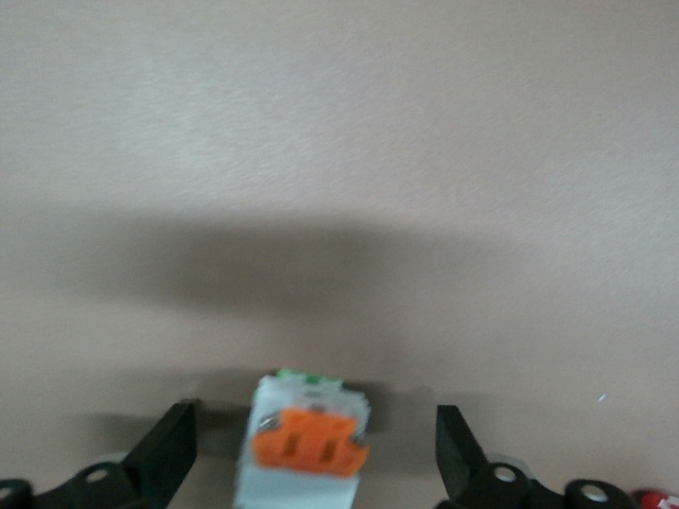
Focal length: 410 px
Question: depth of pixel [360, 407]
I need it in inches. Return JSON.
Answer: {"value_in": 5.7}

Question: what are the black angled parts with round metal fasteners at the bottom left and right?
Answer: They look like the two fingers of the gripper.

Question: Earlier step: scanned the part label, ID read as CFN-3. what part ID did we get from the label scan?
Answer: The label scan read the part ID as CFN-3.

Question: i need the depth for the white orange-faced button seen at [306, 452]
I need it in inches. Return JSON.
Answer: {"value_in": 5.3}

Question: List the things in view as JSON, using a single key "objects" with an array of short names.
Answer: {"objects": ["white block with orange and green parts", "left black gripper finger", "right black gripper finger", "red object at the right edge", "plain light surface"]}

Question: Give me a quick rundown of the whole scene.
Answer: A small white block with an orange face and a bit of green on top sits between two black gripper fingers at the bottom of the view. The rest is mostly a plain beige-grey surface with soft shadows across it. A bit of something red shows at the bottom right edge.

